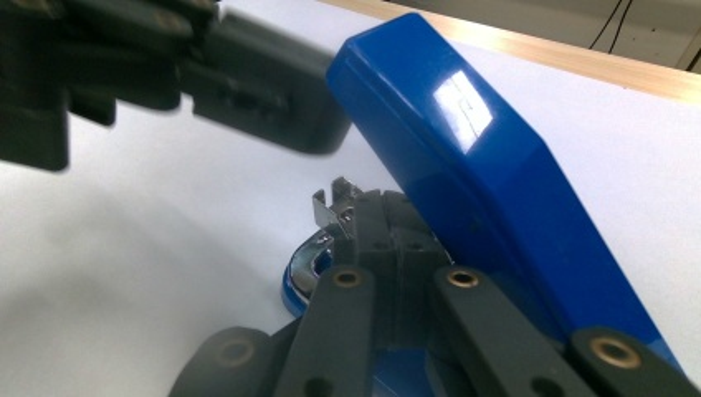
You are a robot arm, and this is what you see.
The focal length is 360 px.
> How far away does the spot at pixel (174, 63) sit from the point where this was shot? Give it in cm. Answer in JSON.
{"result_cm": 7.8}
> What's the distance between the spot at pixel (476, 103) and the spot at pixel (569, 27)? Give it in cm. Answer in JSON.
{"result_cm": 134.4}
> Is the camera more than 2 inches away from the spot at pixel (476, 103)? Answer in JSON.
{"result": true}
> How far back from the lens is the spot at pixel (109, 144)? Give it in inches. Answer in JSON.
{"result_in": 8.6}
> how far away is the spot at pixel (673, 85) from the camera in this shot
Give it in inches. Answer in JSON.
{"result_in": 10.7}
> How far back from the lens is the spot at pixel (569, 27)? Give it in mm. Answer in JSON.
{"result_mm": 1121}
